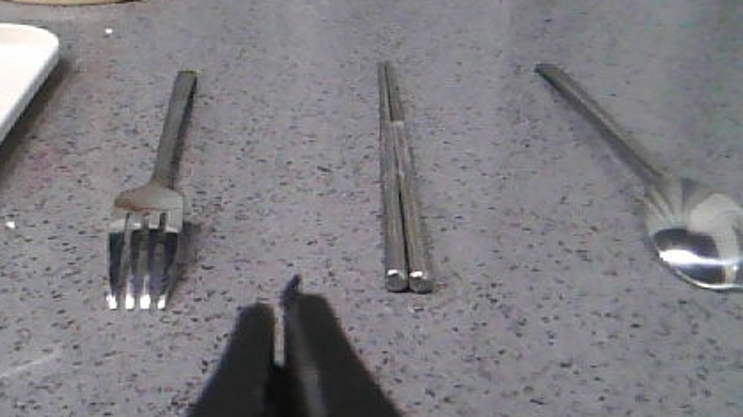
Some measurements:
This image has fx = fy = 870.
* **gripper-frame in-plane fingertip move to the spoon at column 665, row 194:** 14 cm right and 6 cm down.
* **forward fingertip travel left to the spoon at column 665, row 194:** 19 cm.
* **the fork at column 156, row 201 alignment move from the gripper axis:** 4 cm left and 6 cm down.
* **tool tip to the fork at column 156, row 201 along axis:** 17 cm.
